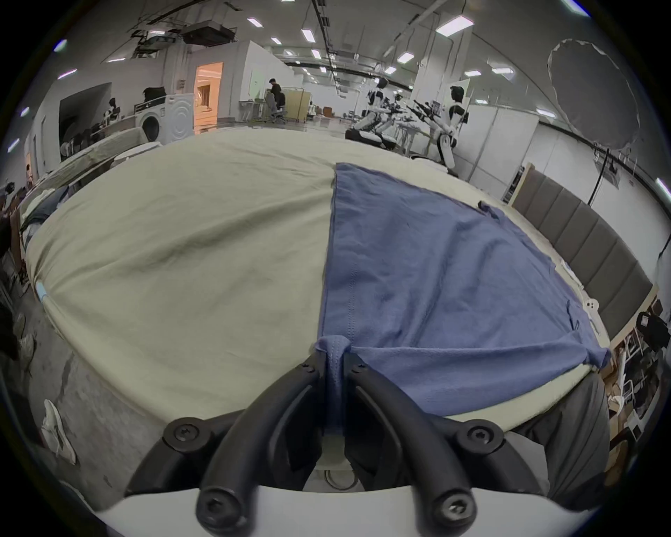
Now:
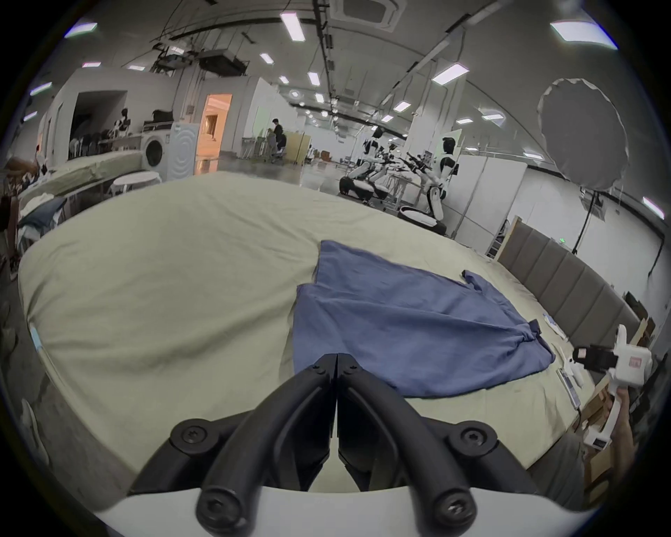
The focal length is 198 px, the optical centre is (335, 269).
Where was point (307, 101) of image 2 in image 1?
[303, 59]
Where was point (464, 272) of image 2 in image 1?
[481, 202]
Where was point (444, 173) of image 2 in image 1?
[454, 121]
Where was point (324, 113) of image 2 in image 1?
[323, 69]
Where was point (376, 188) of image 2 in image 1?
[384, 139]
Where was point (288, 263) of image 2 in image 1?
[305, 177]
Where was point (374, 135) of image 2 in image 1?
[378, 86]
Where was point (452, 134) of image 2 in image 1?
[460, 84]
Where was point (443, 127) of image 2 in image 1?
[451, 78]
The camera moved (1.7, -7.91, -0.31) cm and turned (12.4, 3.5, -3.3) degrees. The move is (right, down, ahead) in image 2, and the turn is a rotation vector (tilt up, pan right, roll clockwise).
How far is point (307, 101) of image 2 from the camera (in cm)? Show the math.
In image 1: (303, 59)
Lens distortion: too large to triangulate
Estimated depth ≈ 615.0 cm
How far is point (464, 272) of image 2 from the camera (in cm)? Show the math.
In image 1: (481, 202)
Lens distortion: too large to triangulate
Estimated depth ≈ 56.3 cm
